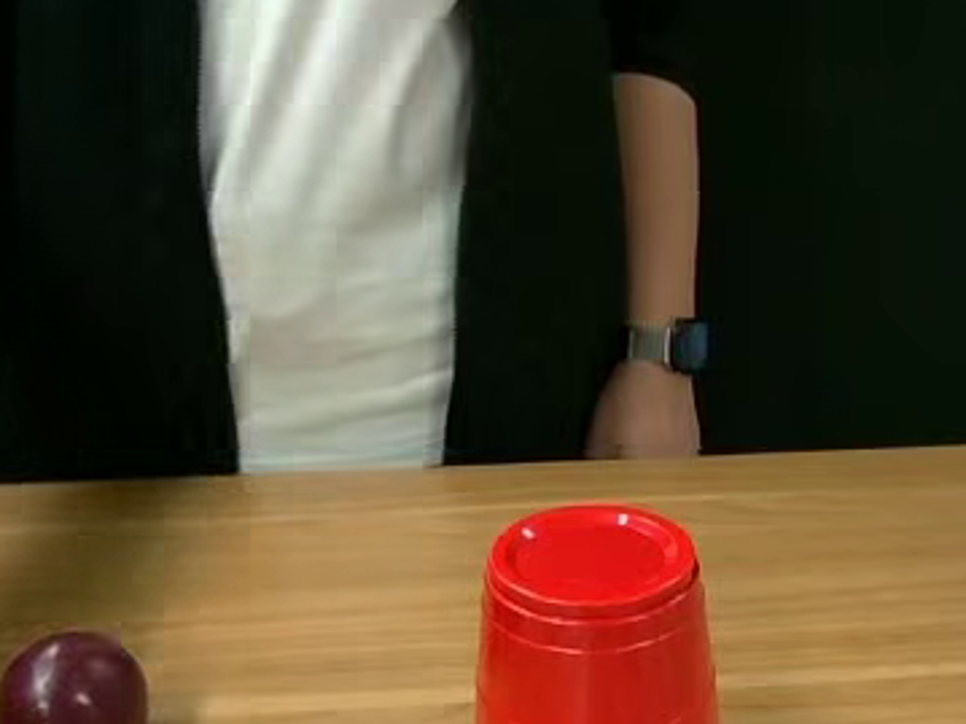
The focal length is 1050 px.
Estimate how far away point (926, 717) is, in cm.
41.0
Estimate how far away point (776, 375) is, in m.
0.889
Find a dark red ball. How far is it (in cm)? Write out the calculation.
Position in the image: (71, 693)
Opposite edges: (7, 668), (147, 723)
Size in the image = sqrt((147 - 7)^2 + (723 - 668)^2) = 150 px
True size: about 5.6 cm
Depth = focal length * true size / size in the image = 1050 * 5.6 / 150 = 39.2 cm
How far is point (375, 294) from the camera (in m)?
0.661
